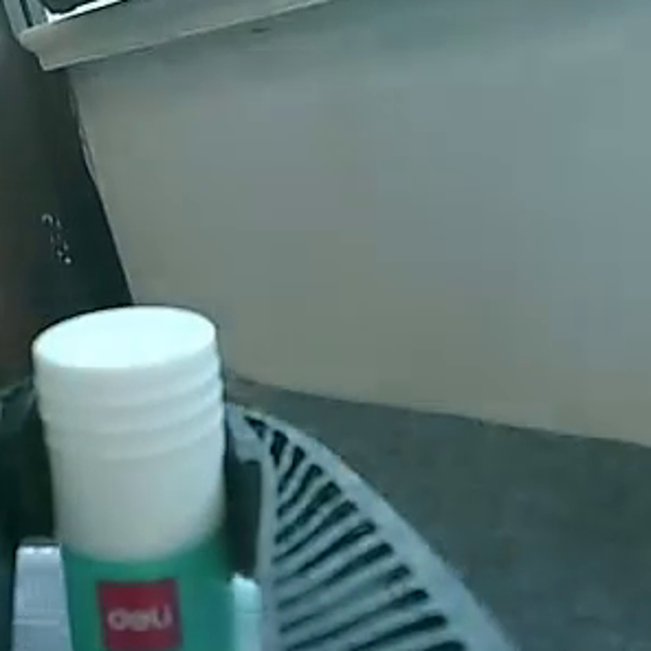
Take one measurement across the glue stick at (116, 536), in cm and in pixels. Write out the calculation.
Real size ≈ 1.9 cm
Endpoints: (59, 542), (221, 527)
Size in pixels = √((221 − 59)² + (542 − 527)²) = 163 px
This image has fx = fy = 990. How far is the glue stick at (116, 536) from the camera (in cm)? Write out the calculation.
Depth = focal length × real size ÷ size in pixels = 990 × 1.9 ÷ 163 = 11.5 cm
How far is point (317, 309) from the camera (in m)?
0.61
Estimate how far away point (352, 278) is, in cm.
57.3
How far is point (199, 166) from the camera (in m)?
0.63
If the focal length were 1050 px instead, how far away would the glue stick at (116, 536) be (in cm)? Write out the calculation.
Depth = focal length × real size ÷ size in pixels = 1050 × 1.9 ÷ 163 = 12.2 cm
